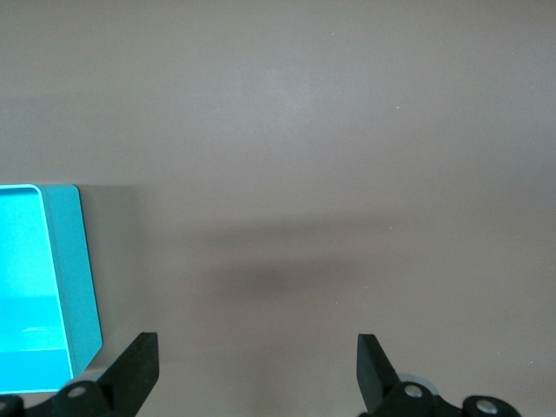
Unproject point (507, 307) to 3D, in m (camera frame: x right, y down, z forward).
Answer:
(0.408, 0.170, 0.599)

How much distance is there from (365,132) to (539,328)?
0.480 m

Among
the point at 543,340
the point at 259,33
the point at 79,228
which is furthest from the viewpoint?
the point at 543,340

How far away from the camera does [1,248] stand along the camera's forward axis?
58.0 centimetres

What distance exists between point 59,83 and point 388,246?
1.970 feet

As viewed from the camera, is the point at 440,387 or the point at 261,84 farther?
the point at 440,387

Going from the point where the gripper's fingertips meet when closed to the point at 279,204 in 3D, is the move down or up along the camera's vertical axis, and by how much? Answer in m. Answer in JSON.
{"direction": "up", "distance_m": 0.075}

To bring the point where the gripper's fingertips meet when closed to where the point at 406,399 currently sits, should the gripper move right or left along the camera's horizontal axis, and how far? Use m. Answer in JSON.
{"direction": "right", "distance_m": 0.048}

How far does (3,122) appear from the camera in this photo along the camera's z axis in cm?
54.2

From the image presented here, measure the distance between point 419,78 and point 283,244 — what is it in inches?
13.58

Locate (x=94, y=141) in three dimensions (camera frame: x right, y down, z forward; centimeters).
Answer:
(-30.5, -11.6, 54.7)

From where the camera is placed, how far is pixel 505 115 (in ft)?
1.763

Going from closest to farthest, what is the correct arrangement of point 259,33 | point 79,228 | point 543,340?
1. point 259,33
2. point 79,228
3. point 543,340

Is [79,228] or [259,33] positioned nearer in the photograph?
[259,33]

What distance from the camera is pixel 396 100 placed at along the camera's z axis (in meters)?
0.534

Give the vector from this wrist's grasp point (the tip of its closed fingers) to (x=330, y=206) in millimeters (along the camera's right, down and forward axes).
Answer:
(94, -72, 402)

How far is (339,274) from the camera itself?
58.9cm

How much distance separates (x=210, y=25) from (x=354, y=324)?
55.4 centimetres

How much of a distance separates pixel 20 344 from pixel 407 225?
730mm

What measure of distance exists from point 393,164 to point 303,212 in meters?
0.167

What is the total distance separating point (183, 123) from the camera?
54.2cm

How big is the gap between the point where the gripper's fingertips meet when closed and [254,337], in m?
0.478

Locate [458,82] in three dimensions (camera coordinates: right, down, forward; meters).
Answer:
(0.281, -0.206, 0.528)

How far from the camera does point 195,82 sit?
53.0cm

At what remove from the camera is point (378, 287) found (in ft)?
1.946

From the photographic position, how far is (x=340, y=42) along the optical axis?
51.8cm

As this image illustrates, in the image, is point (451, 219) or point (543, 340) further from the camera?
point (543, 340)
